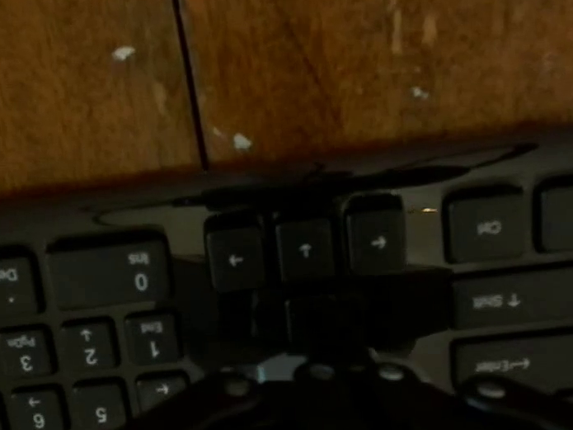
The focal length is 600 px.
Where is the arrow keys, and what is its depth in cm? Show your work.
Location: (307, 248)
Edges: (302, 220), (309, 277)
Size in pixels = sqrt((309 - 302)^2 + (277 - 220)^2) = 57 px
Actual size ≈ 1.6 cm
Depth = focal length * actual size / size in pixels = 600 * 1.6 / 57 = 16.8 cm
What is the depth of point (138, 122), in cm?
17.2
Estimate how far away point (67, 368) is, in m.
0.180
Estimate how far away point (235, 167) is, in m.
0.175
